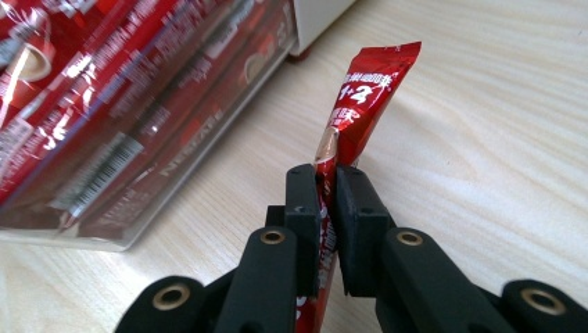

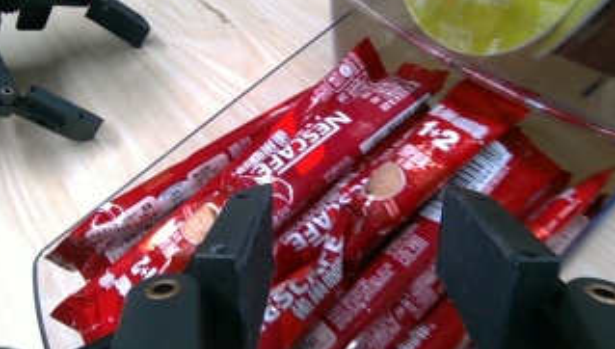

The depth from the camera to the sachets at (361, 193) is 12.8 cm.
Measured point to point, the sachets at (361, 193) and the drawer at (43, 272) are 11.1 cm apart.
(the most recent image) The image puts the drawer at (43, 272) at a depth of 14.3 cm.
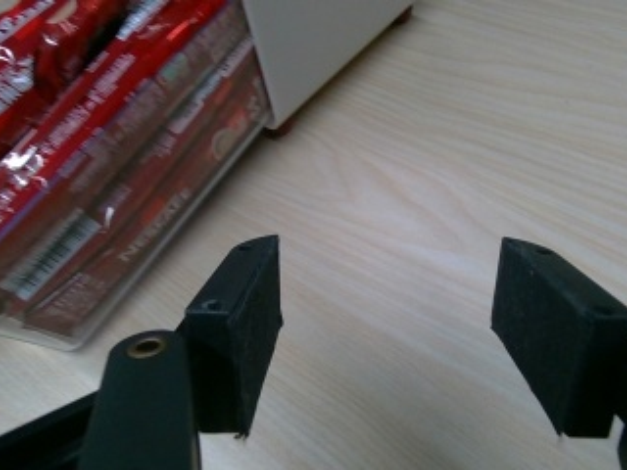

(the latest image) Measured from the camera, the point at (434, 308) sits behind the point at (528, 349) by 8.4 cm.
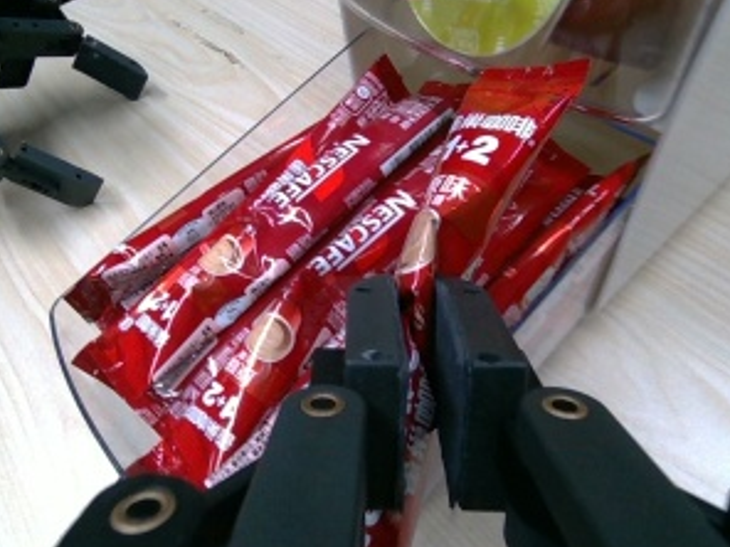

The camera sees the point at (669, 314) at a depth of 21.6 cm.
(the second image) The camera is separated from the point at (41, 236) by 22.4 cm.
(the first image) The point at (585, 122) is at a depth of 14.3 cm.
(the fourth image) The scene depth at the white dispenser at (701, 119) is 14.2 cm.
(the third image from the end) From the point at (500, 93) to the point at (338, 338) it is 8.3 cm.
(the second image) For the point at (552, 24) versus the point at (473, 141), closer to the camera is the point at (552, 24).
